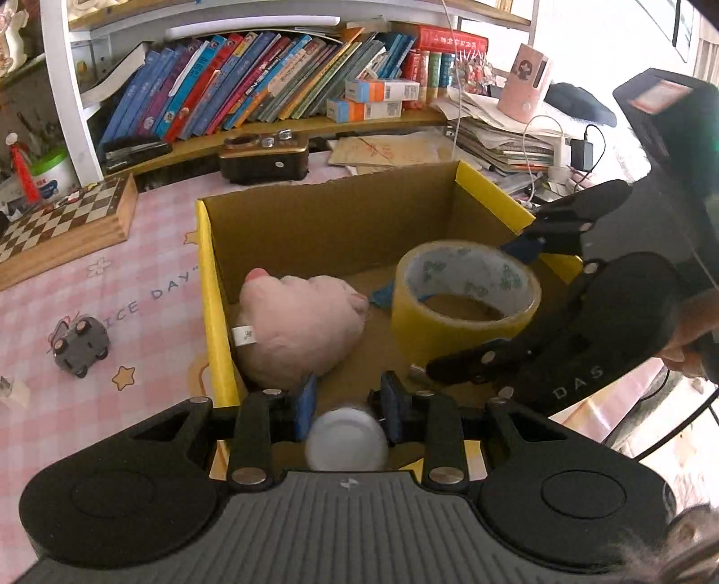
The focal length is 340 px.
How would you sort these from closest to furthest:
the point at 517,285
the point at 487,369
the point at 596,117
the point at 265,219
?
1. the point at 487,369
2. the point at 517,285
3. the point at 265,219
4. the point at 596,117

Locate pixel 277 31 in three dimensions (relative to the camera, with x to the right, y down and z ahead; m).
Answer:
(-0.123, -0.474, 0.446)

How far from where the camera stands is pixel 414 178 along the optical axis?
0.919 ft

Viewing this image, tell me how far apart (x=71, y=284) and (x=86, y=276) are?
26 mm

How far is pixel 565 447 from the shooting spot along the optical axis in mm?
61

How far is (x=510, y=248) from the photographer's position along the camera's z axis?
7.93 inches

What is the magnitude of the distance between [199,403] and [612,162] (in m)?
1.526

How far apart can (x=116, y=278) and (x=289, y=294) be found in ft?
0.857

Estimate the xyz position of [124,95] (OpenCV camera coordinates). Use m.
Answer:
(-0.387, -0.354, 0.407)

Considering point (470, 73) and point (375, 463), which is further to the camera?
point (470, 73)

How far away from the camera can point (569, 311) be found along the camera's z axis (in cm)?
11.7

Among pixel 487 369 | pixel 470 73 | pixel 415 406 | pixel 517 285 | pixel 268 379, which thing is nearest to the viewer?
pixel 415 406

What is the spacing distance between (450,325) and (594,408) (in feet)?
0.706

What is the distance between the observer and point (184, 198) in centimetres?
44.9

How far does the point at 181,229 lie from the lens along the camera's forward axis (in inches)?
15.57

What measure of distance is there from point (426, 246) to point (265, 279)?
10.6 cm

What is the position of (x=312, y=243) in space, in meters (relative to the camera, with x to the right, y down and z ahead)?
(-0.030, -0.048, 0.288)

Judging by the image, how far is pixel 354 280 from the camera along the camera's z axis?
1.092 feet

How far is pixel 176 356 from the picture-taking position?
267 mm

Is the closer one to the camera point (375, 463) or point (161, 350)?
point (375, 463)

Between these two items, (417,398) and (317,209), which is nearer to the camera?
(417,398)

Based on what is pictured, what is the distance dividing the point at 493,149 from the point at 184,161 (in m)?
0.545

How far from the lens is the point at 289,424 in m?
0.094
